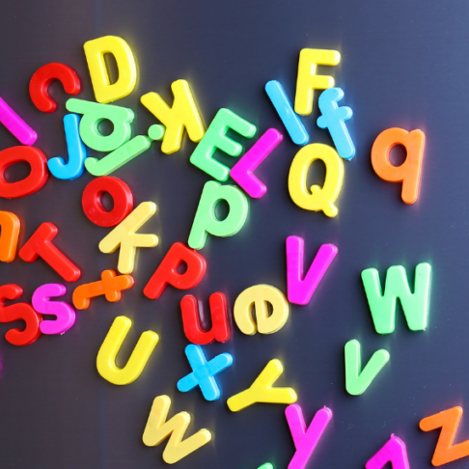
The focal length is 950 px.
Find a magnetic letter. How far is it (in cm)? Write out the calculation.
Location: (406, 165)
Edge pixels: (393, 126), (411, 203)
Apparent size = sqrt((411 - 393)**2 + (203 - 126)**2) = 79 px
Actual size ~ 3.7 cm
Depth = focal length * actual size / apparent size = 950 * 3.7 / 79 = 44.5 cm
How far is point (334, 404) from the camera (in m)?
0.453
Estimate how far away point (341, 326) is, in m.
0.452
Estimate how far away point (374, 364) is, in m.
0.447
